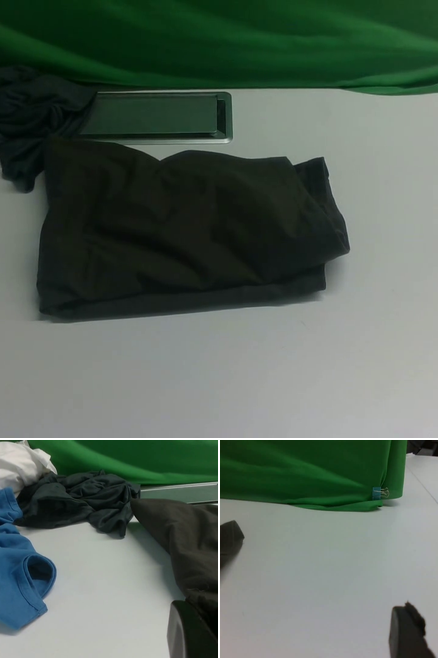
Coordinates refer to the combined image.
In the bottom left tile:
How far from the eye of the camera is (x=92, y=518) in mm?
515

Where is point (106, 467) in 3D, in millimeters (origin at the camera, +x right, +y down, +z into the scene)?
(-5, -181, 608)

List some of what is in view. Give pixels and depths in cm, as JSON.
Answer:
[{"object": "smaller crumpled dark garment", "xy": [79, 503], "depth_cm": 50.4}]

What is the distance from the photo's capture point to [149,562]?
40.9cm

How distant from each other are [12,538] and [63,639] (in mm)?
189

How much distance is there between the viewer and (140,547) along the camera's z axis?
444mm

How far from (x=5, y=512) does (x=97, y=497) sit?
0.173m

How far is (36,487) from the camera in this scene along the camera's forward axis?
20.56 inches

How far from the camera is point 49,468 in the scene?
53.9cm

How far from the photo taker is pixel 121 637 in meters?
0.297

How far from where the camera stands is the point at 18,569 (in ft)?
1.133

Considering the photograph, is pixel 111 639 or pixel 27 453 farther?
pixel 27 453

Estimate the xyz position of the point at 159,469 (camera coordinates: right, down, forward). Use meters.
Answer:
(0.112, -0.178, 0.630)

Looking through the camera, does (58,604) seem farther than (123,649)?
Yes

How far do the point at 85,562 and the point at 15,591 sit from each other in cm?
12.3

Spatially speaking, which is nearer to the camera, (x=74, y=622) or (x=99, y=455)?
(x=74, y=622)

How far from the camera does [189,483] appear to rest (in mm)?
652

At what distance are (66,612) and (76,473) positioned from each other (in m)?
0.376
